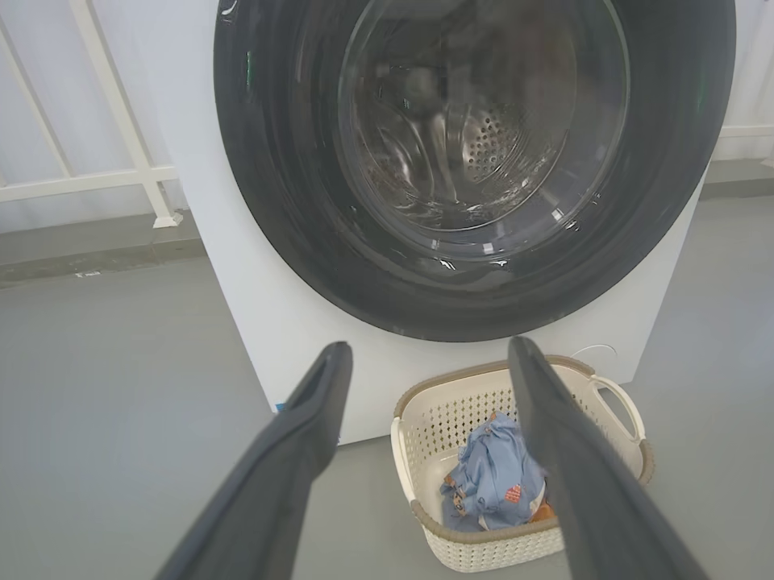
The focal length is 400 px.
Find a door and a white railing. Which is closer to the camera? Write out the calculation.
Door: at (279, 209), depth: about 35.2 cm
White railing: at (46, 185), depth: about 100.9 cm
Compare the depths: 35.2 < 100.9
Answer: door
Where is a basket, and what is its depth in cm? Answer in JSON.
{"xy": [490, 551], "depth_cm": 40.5}
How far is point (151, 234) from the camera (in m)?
1.08
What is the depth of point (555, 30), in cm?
37.9
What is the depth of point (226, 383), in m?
0.72
